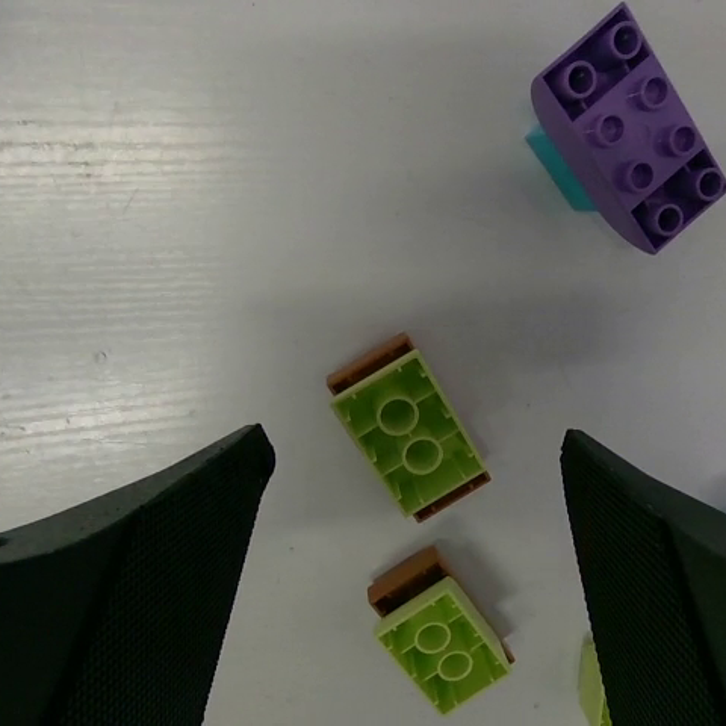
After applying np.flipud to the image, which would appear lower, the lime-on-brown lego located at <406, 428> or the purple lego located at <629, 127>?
the purple lego

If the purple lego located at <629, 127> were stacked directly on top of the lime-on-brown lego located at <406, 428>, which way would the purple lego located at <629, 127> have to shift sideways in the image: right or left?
left

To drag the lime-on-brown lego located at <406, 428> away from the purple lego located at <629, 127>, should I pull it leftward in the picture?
yes

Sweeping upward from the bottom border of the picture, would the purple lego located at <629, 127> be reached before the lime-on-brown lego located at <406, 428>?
no

